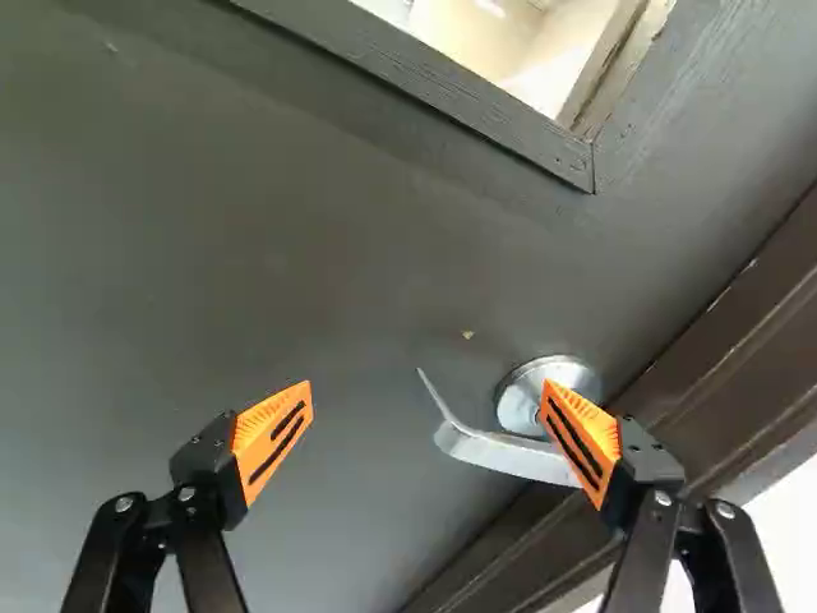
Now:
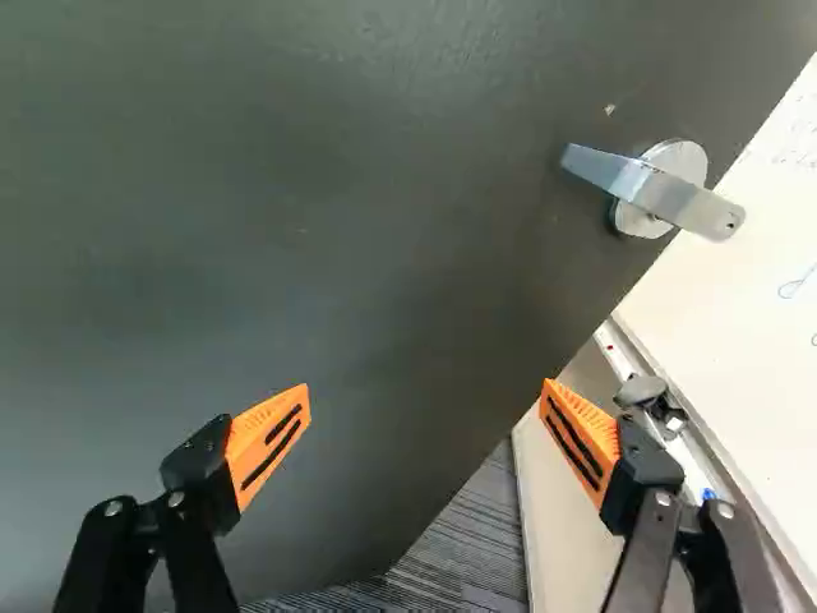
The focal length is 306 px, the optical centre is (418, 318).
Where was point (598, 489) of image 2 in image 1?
on the gripper
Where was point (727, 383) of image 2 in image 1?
hidden
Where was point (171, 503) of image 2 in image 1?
on the gripper
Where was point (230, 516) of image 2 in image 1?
on the gripper
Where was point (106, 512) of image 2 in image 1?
on the gripper
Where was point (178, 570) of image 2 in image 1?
on the gripper
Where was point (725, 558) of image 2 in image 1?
on the gripper
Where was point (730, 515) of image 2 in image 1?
on the gripper
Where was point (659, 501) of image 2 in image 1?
on the gripper
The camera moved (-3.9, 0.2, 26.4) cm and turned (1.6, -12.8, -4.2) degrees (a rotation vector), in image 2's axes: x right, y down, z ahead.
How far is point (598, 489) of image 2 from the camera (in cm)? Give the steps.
Same point in image 1: it moves with the camera, so can't triangulate
Depth by eye ≈ 12.5 cm
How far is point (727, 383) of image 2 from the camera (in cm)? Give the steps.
Same point in image 1: hidden, so can't triangulate
Depth by eye ≈ 55.0 cm
